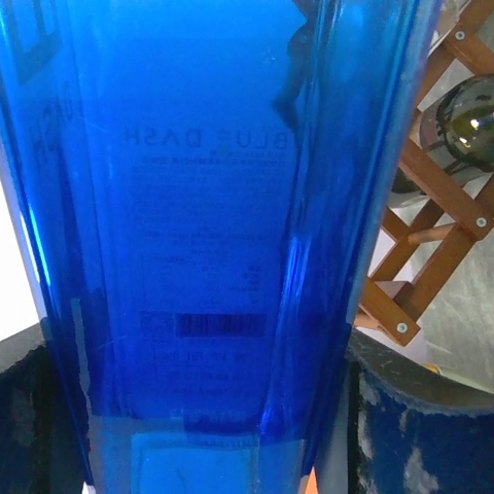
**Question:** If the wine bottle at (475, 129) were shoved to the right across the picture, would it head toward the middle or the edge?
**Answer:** the edge

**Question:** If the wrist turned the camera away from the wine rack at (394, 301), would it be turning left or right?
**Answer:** left

